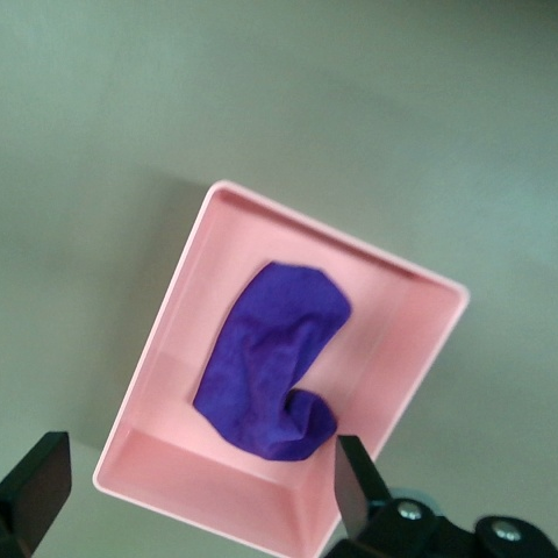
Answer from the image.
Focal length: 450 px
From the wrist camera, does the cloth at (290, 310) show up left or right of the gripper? right
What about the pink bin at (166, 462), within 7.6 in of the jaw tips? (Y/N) N
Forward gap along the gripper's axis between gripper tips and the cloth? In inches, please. roughly 12.9 in
